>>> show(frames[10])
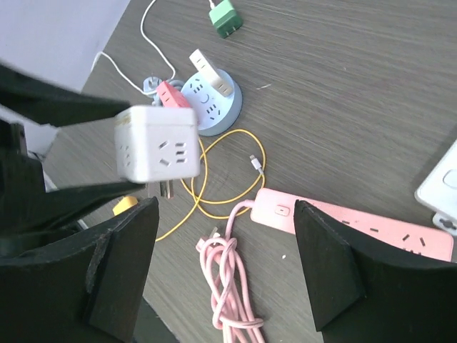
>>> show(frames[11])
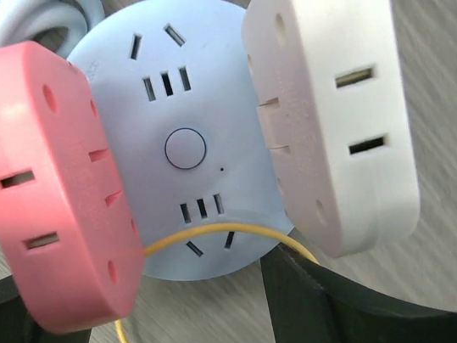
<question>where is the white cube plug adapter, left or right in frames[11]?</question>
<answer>right</answer>
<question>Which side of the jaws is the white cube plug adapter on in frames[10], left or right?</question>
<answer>left</answer>
